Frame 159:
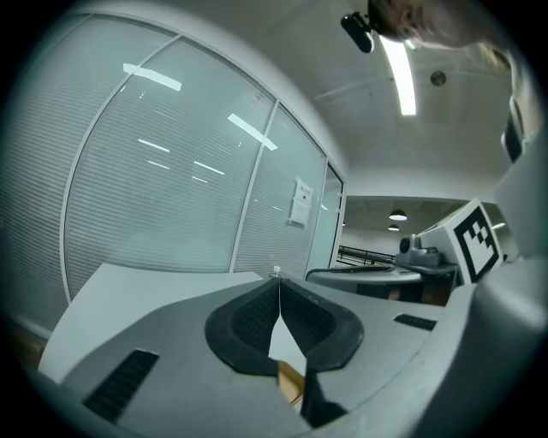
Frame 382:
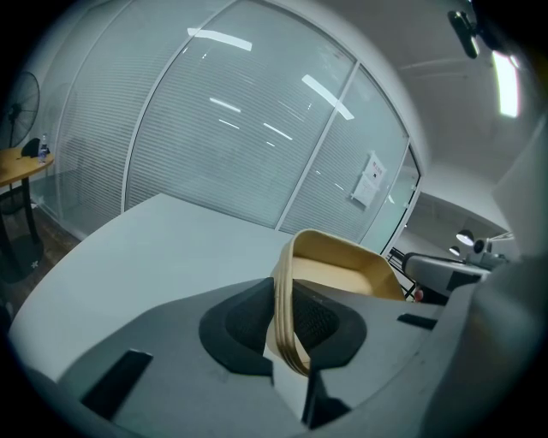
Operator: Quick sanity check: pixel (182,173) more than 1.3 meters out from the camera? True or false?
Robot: False
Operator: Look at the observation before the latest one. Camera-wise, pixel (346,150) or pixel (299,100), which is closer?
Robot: Pixel (299,100)
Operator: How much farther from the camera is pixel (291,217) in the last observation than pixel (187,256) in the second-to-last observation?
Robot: 0.29 meters
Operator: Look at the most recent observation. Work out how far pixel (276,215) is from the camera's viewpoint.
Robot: 0.92 meters
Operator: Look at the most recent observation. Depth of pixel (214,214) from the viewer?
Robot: 0.72 meters
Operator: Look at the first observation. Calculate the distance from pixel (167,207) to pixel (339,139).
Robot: 2.80 meters
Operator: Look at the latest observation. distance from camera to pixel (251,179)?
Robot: 0.77 meters
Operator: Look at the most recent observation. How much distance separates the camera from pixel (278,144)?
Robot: 0.73 meters
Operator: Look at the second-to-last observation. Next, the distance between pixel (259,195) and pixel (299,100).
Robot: 1.37 meters
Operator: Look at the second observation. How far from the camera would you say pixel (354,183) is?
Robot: 1.02 meters
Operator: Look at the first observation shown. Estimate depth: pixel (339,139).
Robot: 2.13 meters
